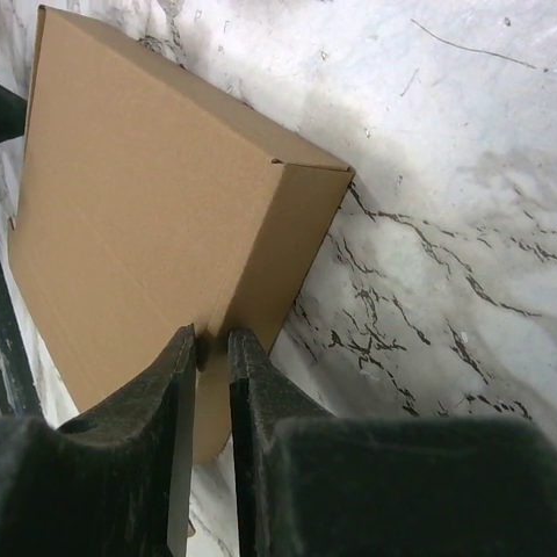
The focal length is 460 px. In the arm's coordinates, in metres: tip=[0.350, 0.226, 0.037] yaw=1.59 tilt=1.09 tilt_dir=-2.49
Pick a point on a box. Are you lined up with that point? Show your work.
Box: at (174, 209)
Going straight down, the gripper lands at: (216, 336)
Gap right in the picture ≈ -0.016 m
Gap up in the picture ≈ 0.041 m
Picture right, in the arm's axes = (cos(yaw), sin(yaw)) = (cos(1.59), sin(1.59)) = (-0.019, 1.000)
Picture up, in the arm's axes = (-sin(yaw), cos(yaw)) = (-1.000, -0.019)
Move = gap right × picture right + gap up × picture up = -0.016 × (-0.019, 1.000) + 0.041 × (-1.000, -0.019) = (-0.041, -0.017) m
New position = tip + move = (0.350, 0.226) + (-0.041, -0.017) = (0.309, 0.209) m
Distance to move = √((-0.041)² + (-0.017)²) = 0.044 m
Lined up (within 0.02 m)? 0.044 ≥ 0.02, so no
